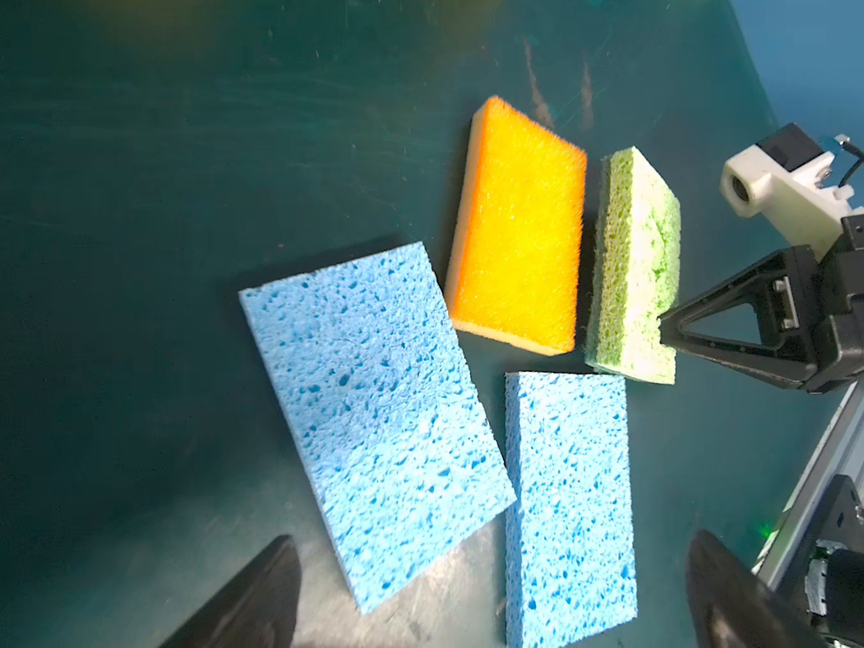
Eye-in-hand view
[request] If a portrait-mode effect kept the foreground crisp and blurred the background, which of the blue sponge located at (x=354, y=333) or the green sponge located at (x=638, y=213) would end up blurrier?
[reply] the green sponge
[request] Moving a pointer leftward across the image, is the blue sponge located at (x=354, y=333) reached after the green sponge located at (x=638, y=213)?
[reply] yes
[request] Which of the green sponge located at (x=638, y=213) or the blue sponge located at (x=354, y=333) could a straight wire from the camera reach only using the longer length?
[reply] the green sponge
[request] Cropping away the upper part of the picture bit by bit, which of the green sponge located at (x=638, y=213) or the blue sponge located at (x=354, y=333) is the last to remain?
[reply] the blue sponge
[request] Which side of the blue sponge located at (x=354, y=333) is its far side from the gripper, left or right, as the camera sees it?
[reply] left
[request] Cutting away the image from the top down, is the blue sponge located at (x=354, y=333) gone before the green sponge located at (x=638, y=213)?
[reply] no
